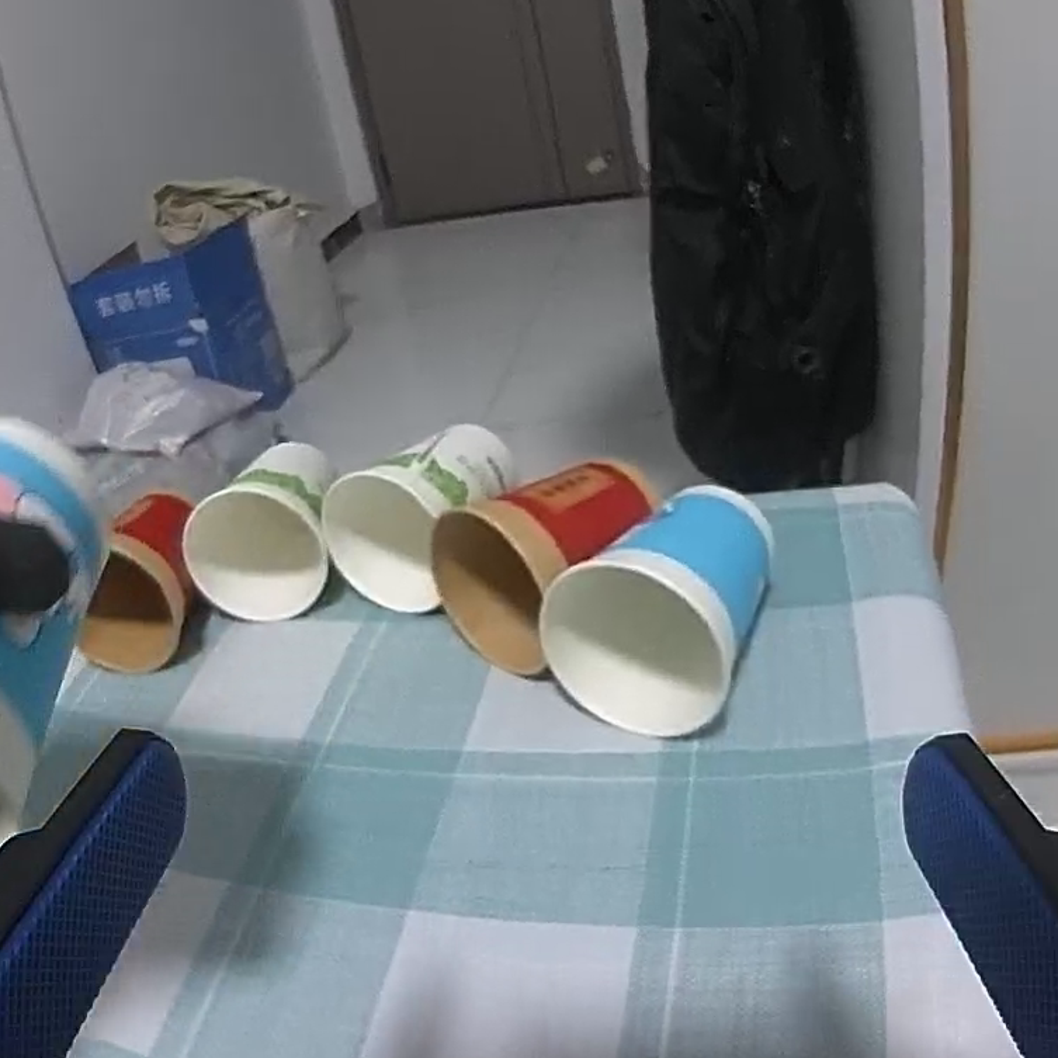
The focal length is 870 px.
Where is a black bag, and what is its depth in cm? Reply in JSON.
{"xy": [763, 256], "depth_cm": 54.2}
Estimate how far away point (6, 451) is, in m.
0.17
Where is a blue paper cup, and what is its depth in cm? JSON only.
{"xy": [647, 624], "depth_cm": 30.0}
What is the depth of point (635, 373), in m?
1.53
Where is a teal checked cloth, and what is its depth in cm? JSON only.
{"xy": [498, 1017], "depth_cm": 21.5}
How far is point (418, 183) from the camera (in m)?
2.66
